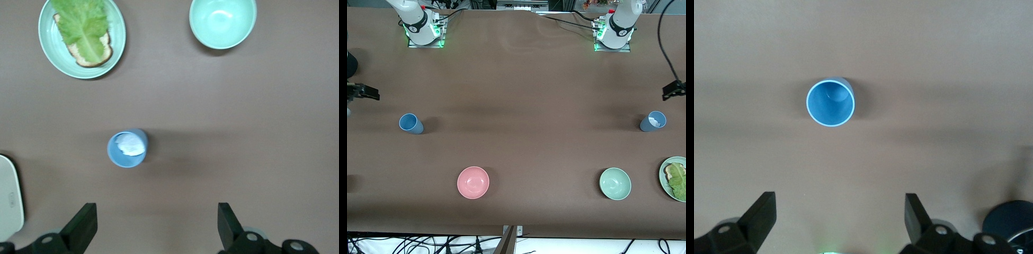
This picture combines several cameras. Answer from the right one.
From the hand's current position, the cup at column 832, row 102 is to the left.
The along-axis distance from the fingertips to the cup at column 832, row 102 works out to 11.6 inches.
